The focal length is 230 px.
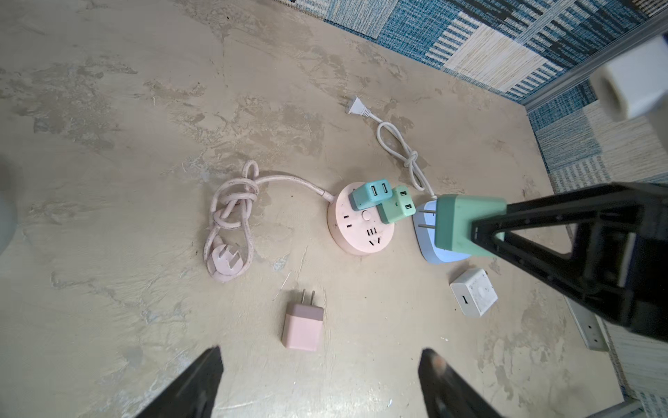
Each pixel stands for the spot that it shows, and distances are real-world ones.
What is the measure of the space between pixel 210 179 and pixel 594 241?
1.134 feet

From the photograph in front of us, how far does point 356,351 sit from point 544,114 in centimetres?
85.9

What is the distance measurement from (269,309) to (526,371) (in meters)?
0.47

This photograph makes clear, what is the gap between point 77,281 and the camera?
228mm

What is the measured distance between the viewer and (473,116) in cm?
59.1

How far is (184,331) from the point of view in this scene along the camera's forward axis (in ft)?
0.81

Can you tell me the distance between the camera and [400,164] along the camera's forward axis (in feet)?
1.44

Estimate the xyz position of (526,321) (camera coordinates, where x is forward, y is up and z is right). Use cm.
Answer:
(44.5, -21.2, 39.2)

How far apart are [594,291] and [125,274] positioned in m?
0.37

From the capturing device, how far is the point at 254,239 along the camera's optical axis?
11.90 inches

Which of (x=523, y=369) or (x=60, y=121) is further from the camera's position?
(x=523, y=369)

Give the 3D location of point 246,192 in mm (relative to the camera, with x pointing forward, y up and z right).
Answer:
(290, 11, -92)

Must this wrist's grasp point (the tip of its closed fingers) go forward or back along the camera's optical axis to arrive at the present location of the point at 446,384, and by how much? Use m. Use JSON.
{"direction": "back", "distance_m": 0.023}

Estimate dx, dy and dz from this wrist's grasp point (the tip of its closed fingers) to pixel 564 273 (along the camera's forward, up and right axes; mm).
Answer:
(47, 10, 149)

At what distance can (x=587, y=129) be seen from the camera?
0.62 metres

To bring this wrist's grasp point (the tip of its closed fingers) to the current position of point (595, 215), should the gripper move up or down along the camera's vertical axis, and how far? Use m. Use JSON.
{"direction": "up", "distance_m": 0.044}

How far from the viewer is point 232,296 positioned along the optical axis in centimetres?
27.4

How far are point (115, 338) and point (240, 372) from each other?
126 millimetres

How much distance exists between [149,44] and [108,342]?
1.148 feet

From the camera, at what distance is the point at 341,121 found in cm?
41.8

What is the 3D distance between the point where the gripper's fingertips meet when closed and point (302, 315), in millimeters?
192

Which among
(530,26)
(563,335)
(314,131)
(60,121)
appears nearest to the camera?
(60,121)

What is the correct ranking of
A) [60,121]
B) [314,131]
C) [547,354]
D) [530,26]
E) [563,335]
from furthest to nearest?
[530,26] → [563,335] → [547,354] → [314,131] → [60,121]

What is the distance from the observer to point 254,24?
0.41 metres

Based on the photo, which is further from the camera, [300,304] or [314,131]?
[314,131]

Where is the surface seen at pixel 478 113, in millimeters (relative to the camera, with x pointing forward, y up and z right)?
(604, 215, 408)

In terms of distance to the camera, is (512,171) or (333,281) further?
(512,171)
